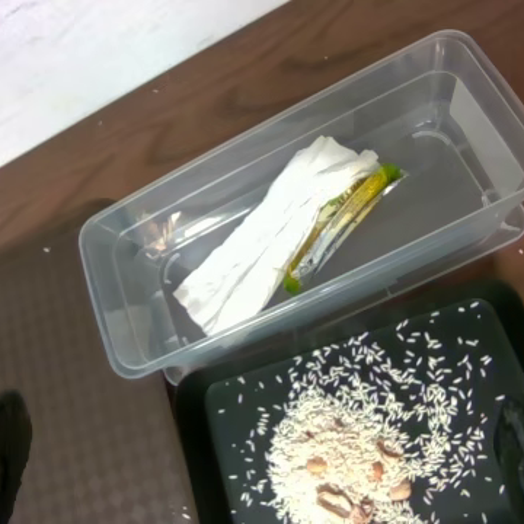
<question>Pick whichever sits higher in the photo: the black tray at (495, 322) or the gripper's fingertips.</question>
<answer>the black tray at (495, 322)</answer>
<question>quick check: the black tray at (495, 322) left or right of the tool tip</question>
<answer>right</answer>
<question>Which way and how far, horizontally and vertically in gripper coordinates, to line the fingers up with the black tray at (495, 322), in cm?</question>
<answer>18.0 right, 12.0 down</answer>
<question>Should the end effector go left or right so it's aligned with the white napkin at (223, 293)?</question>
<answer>left</answer>
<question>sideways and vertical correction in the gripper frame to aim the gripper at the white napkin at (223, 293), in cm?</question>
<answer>3.0 left, 12.5 down</answer>
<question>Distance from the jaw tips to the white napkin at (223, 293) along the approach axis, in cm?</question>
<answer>28.8</answer>
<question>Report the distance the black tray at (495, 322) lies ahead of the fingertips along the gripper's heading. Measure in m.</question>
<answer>0.234</answer>
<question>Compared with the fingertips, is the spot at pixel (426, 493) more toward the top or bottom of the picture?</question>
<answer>bottom</answer>
